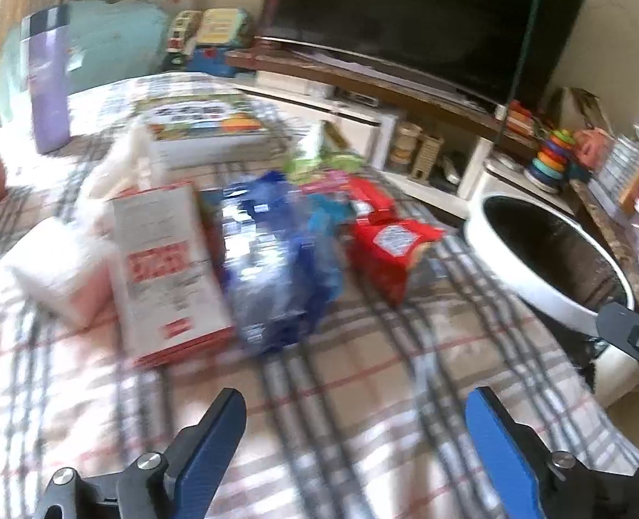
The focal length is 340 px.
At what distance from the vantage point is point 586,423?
0.517 ft

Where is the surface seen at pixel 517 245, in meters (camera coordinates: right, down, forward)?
(0.253, -0.024, 0.382)

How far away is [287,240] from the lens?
158 mm

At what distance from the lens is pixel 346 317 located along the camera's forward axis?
0.667 ft

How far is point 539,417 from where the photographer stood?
0.160 metres

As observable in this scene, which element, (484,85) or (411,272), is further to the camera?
(484,85)

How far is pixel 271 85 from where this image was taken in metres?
1.242

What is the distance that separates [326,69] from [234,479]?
1.302 m

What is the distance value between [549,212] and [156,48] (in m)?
1.782

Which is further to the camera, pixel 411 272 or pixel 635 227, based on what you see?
pixel 635 227

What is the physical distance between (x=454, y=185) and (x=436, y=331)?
1.193 meters

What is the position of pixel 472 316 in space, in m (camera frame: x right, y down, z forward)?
(0.108, 0.039, 0.219)

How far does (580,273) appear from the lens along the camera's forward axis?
333 millimetres

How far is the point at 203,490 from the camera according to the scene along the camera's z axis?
0.069 meters

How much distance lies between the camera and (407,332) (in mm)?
196

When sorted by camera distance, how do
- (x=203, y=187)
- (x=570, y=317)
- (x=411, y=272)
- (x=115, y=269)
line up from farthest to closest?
(x=203, y=187), (x=570, y=317), (x=411, y=272), (x=115, y=269)

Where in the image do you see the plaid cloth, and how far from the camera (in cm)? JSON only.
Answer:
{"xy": [351, 474], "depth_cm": 13.2}

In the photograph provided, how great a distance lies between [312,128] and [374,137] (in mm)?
902
